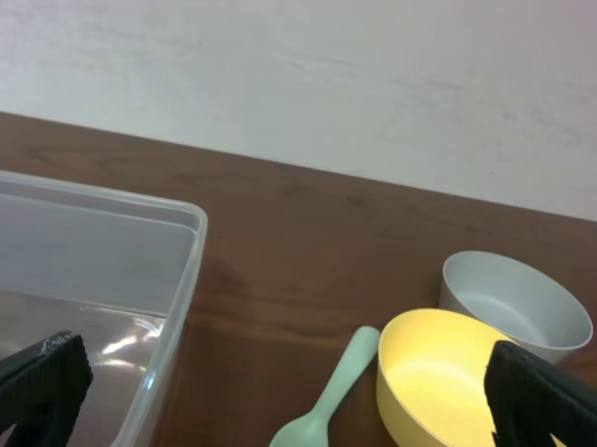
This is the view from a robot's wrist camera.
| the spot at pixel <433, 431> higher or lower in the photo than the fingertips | Lower |
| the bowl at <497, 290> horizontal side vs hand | Right |
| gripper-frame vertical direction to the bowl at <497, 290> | Down |
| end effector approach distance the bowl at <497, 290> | 10.6 inches |
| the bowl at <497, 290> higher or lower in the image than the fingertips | Higher |
